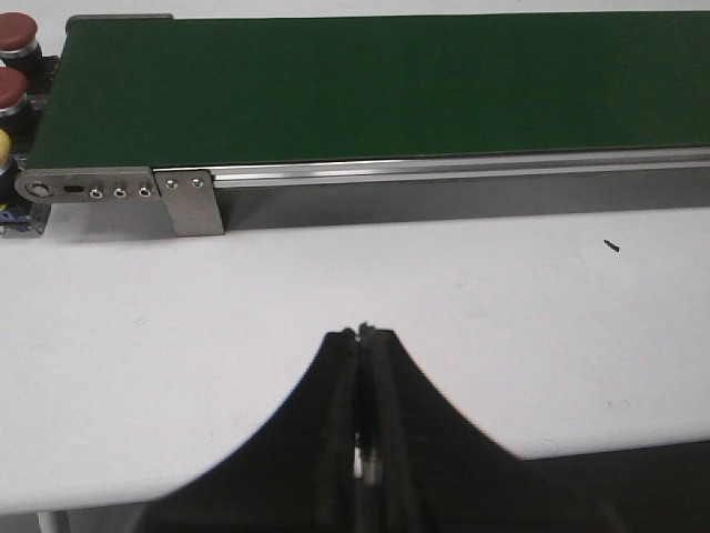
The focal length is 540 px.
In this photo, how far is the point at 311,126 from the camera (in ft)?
1.188

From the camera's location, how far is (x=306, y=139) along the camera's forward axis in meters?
0.355

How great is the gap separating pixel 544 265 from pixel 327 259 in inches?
6.10

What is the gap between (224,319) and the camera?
35.7 centimetres

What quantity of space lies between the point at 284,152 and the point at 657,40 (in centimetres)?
30.8

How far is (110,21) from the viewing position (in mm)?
412

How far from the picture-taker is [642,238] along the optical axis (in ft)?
1.342

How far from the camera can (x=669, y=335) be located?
36.4 centimetres

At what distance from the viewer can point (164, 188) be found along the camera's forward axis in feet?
1.135

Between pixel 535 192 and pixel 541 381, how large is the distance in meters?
0.155

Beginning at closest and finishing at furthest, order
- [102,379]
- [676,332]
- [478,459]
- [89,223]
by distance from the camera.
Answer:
1. [478,459]
2. [102,379]
3. [676,332]
4. [89,223]

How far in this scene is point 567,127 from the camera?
371mm

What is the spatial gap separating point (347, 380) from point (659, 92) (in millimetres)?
392

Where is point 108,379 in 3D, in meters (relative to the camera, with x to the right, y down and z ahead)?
(-0.150, 0.083, 0.331)

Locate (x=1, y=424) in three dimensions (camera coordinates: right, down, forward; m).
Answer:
(-0.203, 0.105, 0.313)

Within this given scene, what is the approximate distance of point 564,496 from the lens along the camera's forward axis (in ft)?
0.207

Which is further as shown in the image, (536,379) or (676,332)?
(676,332)

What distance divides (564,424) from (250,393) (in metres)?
0.189

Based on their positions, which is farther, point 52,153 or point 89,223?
point 89,223

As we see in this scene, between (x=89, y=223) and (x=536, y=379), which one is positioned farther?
(x=89, y=223)

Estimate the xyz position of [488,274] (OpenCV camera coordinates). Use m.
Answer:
(0.094, 0.023, 0.385)

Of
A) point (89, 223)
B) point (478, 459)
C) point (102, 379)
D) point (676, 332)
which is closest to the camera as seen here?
point (478, 459)

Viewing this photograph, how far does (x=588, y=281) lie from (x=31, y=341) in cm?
37.0
